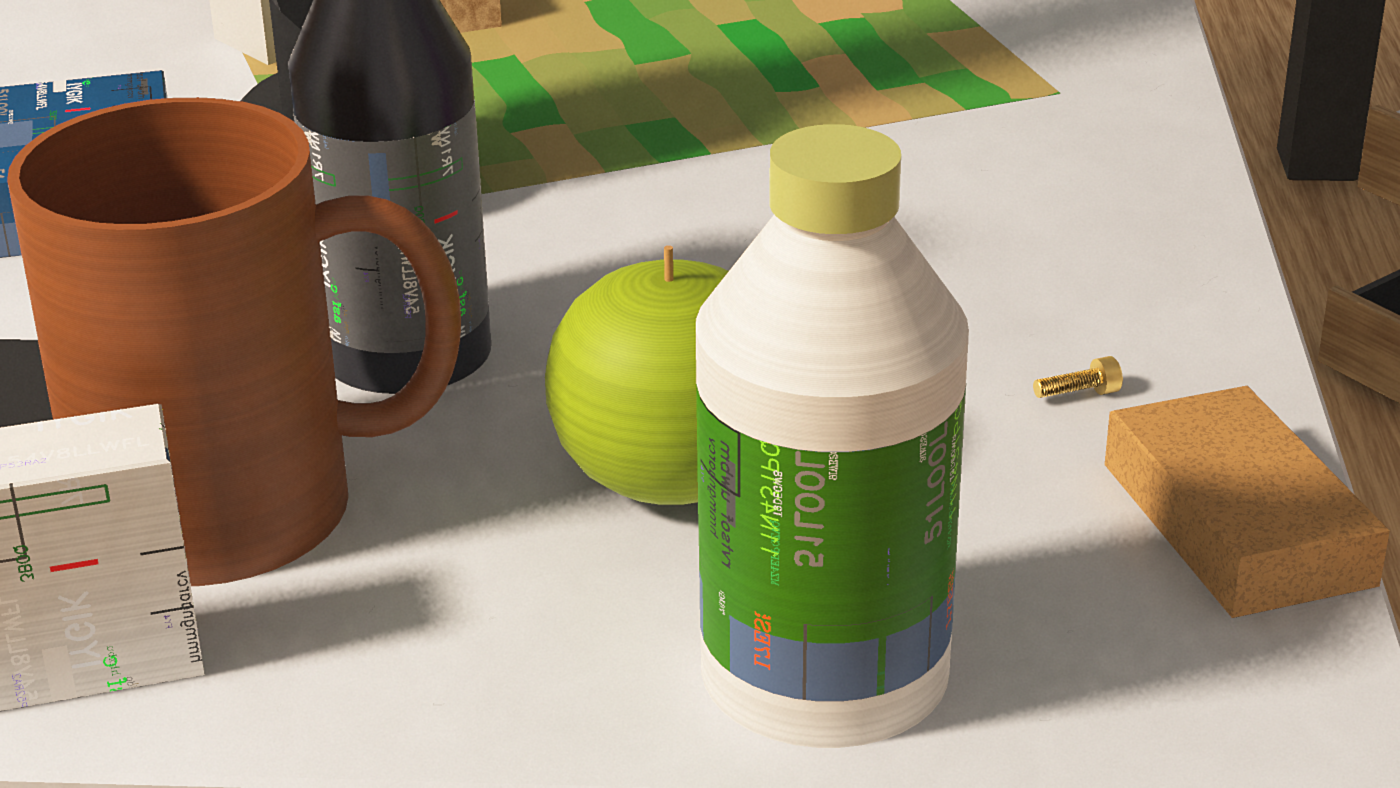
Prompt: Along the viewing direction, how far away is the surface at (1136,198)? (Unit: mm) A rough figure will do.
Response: 830 mm

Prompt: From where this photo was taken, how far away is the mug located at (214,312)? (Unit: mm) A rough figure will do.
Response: 598 mm

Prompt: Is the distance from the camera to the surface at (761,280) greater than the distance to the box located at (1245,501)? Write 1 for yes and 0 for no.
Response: 0

